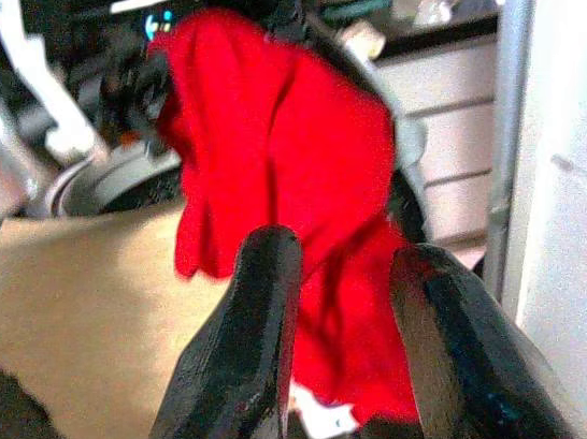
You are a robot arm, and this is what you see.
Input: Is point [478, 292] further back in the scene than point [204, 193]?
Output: No
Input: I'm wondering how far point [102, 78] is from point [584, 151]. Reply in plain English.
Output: Estimated: 30.8 centimeters.
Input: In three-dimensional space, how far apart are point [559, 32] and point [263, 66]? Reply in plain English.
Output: About 19.1 centimeters.
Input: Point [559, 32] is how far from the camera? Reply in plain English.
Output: 26.5 centimeters, roughly.
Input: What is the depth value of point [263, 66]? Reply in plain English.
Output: Point [263, 66] sits about 29.6 centimeters away.
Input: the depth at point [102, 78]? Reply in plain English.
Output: Somewhere near 26.7 centimeters.
